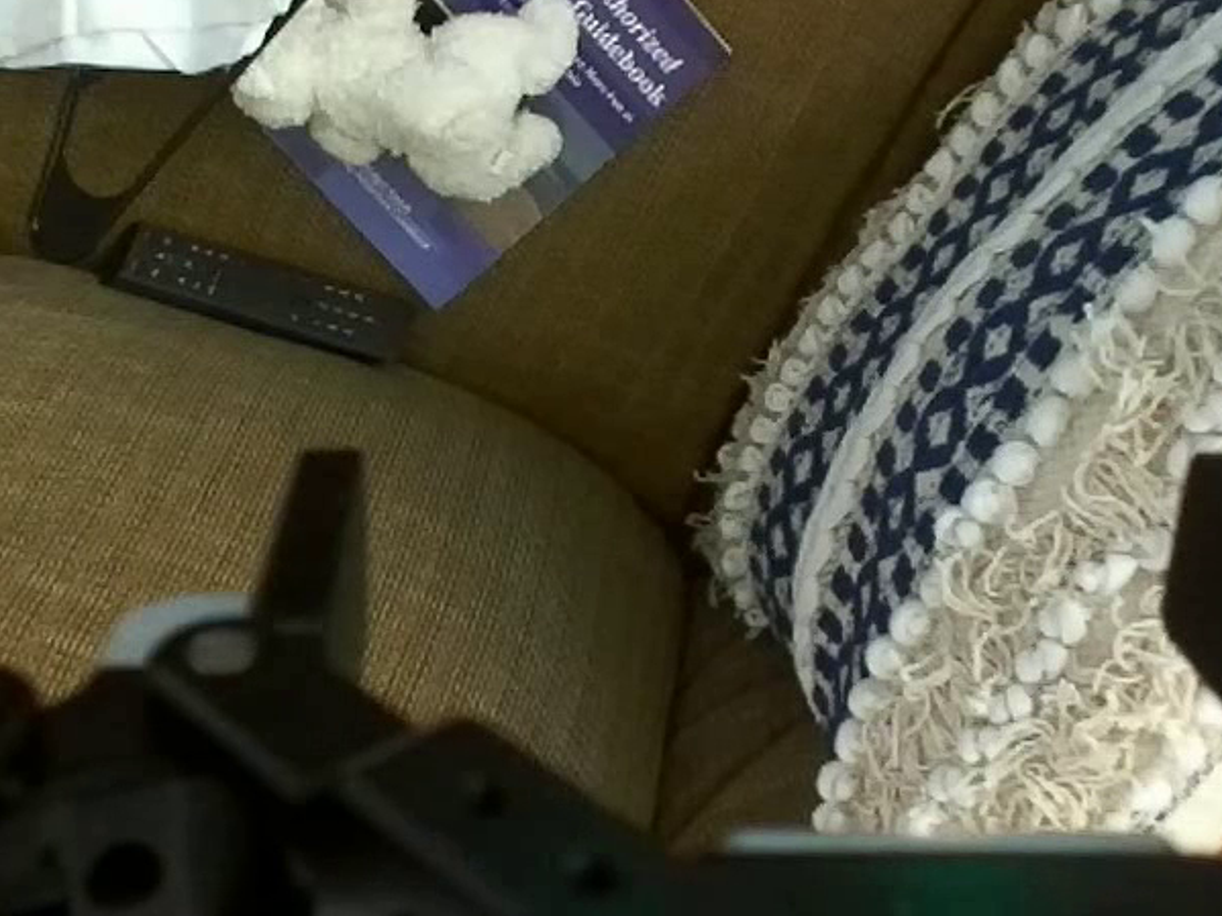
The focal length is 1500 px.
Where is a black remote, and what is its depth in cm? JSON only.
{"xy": [184, 272], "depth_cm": 91.7}
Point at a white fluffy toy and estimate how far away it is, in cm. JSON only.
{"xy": [411, 94], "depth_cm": 79.8}
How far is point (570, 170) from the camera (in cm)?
86.8
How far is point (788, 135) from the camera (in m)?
0.862
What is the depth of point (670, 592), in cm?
92.4
